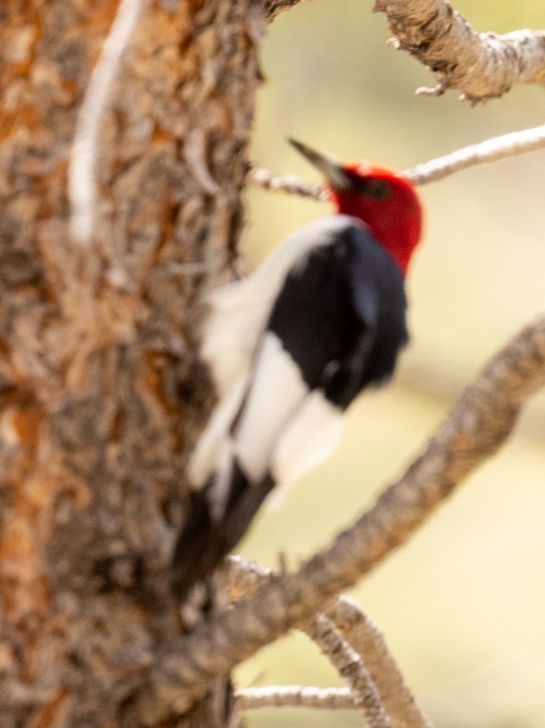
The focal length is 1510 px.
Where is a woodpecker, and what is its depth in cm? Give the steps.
Pixel: (297, 354)
Edges: (177, 591), (388, 172)
Size in pixels = sqrt((388 - 177)**2 + (591 - 172)**2) = 469 px
True size ~ 19.0 cm
Depth = focal length * true size / size in pixels = 1510 * 19.0 / 469 = 61.2 cm
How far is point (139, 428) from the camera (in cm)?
55.5
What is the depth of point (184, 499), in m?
0.566
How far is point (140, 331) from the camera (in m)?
0.562
